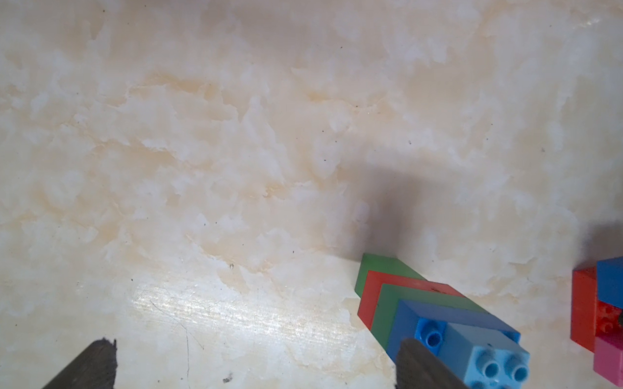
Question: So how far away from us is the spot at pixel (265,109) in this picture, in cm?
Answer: 23.7 centimetres.

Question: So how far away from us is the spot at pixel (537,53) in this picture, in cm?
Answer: 29.9 centimetres.

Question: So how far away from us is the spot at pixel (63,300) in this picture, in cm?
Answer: 21.4 centimetres.

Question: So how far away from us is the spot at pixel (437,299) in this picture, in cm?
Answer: 22.1 centimetres.

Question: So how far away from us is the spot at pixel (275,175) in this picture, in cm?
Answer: 24.7 centimetres.

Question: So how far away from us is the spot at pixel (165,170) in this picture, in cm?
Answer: 22.1 centimetres.

